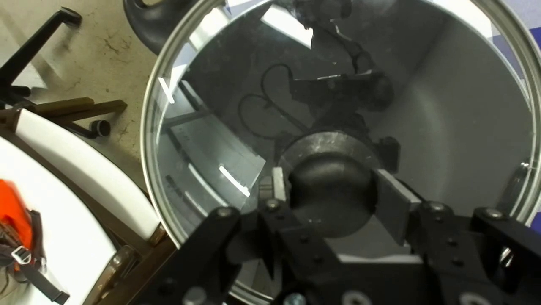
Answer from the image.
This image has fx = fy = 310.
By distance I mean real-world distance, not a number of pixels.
How far off is pixel <65, 46> from pixel <287, 158>?
1253 mm
the depth at pixel <65, 46>?
1106 mm
quick q: pixel <314, 48> under 400 mm from the cam? (Y/N)
Y
Please identify which of pixel <18, 278> and pixel <287, 158> is nearest the camera.
pixel <287, 158>
Guess how far pixel <507, 135> is from the lens.
181 mm
From the camera's viewpoint, is pixel <295, 157> closer in than pixel <157, 130>? (Y/N)
Y
Estimate how far pixel <314, 48> lies from pixel <507, 135> in the physical scene.
124 mm
